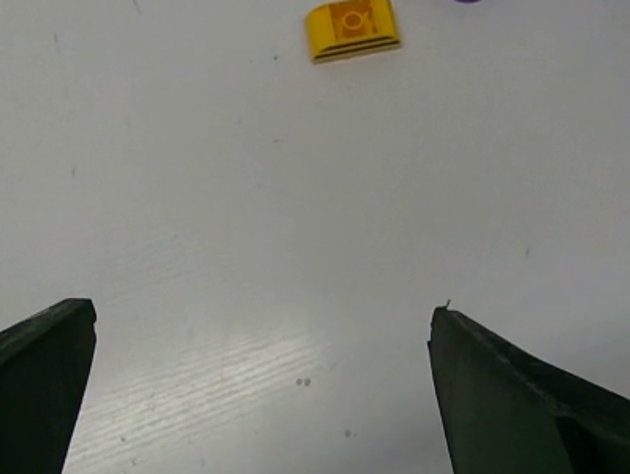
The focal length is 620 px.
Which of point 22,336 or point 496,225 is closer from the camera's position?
point 22,336

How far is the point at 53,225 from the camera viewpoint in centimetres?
41.0

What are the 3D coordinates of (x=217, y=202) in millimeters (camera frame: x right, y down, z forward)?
(-65, -23, 413)

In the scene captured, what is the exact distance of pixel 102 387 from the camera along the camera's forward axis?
0.383 m

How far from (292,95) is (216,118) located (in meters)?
0.055

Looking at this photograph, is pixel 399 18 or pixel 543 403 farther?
pixel 399 18

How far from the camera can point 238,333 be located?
391 millimetres

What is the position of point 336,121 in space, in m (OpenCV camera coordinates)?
(0.014, -0.078, 0.426)

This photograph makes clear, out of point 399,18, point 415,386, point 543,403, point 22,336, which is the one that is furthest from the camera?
point 399,18

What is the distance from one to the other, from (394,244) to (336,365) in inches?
3.36

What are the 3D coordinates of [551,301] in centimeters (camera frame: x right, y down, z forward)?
(14.7, 4.0, 39.3)

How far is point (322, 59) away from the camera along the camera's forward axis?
436mm

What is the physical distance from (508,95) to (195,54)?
21.9 centimetres

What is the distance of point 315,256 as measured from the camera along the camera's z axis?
40.2 centimetres

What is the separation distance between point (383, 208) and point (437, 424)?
13.8 cm

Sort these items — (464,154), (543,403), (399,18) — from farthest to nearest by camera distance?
(399,18) → (464,154) → (543,403)

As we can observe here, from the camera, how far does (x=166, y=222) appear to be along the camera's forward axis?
409 mm

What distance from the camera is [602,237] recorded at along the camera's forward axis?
0.402 meters

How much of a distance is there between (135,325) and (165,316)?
20 millimetres

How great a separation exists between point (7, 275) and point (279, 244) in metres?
0.183

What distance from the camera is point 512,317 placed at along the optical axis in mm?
391

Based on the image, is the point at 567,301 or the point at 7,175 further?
the point at 7,175

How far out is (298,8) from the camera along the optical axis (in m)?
0.448
